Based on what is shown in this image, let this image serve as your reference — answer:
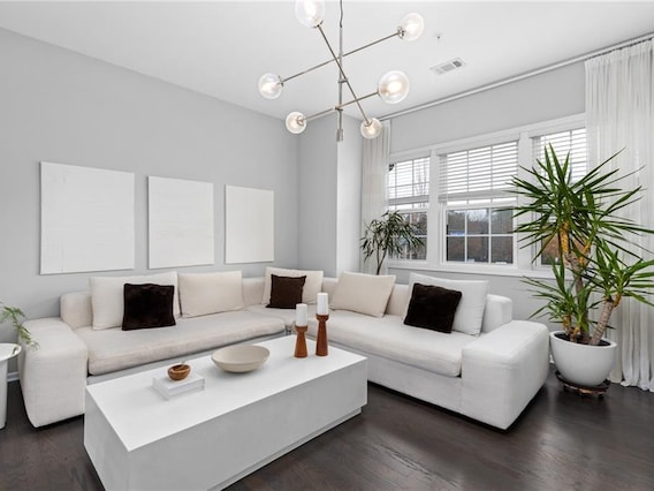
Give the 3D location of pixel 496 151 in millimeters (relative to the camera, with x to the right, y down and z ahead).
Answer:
(1877, -1039, 3984)

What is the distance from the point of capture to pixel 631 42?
304 centimetres

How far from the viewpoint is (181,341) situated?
9.20 feet

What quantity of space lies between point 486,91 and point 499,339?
2796 mm

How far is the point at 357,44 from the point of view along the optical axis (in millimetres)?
3088

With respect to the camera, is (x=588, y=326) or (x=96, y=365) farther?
(x=588, y=326)

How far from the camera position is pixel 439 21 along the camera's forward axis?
2.78m

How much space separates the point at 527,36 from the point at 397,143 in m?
1.95

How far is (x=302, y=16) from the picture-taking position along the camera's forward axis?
6.00 ft

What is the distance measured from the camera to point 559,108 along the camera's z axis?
3.49 metres

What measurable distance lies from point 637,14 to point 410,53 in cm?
165

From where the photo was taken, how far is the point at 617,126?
308cm

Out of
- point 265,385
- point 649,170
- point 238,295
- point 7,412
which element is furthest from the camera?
point 238,295

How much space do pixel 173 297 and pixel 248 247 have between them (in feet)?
4.60

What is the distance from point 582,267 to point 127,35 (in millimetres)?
4124

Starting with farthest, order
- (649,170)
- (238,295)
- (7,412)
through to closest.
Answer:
(238,295), (649,170), (7,412)

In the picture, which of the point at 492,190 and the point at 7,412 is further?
the point at 492,190

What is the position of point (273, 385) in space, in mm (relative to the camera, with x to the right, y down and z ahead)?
(-298, 775, 1955)

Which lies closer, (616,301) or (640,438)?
(640,438)

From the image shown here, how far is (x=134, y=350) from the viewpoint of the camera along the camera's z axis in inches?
101

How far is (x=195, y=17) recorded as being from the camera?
2.69 metres

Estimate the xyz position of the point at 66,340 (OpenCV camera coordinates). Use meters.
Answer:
(-1.80, 0.66, 2.39)

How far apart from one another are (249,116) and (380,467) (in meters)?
4.09
